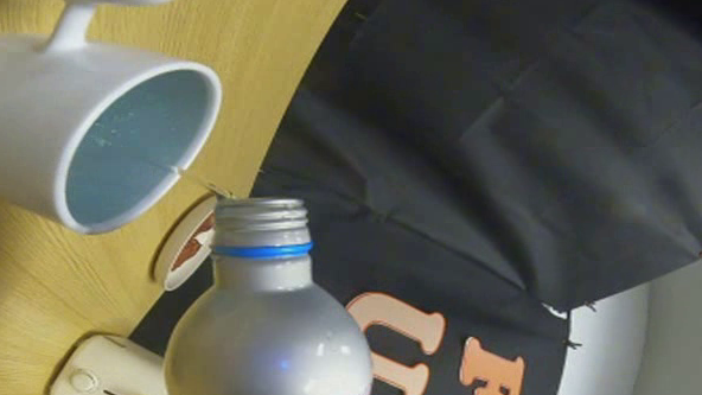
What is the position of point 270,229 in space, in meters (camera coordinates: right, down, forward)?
(-0.020, 0.009, 0.097)

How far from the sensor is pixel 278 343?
8.6cm

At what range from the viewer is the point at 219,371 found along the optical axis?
0.081 metres

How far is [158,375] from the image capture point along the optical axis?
0.348m

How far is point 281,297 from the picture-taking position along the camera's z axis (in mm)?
96

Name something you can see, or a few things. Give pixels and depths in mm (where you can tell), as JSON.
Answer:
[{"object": "silver bottle", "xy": [268, 373], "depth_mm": 82}, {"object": "white cup", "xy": [62, 141]}, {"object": "round disc", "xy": [187, 244]}]

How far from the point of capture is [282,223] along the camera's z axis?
0.099 metres

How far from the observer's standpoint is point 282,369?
8.3 cm

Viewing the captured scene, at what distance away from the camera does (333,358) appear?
91 millimetres

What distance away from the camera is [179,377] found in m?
0.085
